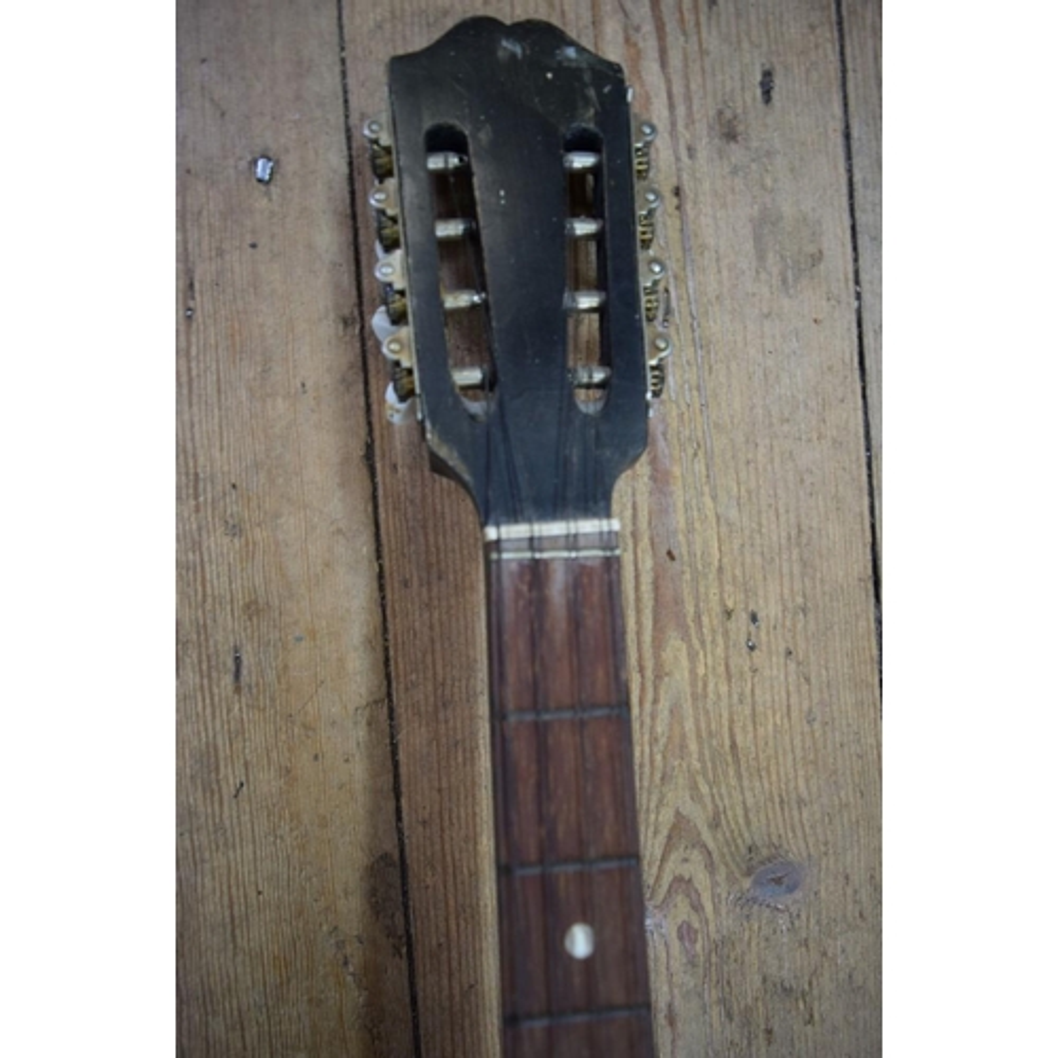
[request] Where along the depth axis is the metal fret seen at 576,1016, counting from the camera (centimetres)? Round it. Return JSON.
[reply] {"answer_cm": 40}
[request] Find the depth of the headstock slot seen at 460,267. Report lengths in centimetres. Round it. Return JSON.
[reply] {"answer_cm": 44}
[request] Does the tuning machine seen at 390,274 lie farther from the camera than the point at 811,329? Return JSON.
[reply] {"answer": false}
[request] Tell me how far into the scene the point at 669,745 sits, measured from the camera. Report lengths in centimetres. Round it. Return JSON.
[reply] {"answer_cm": 46}
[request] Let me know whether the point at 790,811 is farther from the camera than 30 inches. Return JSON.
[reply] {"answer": false}
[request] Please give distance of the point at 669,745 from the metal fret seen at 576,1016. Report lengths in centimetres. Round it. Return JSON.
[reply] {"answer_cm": 9}
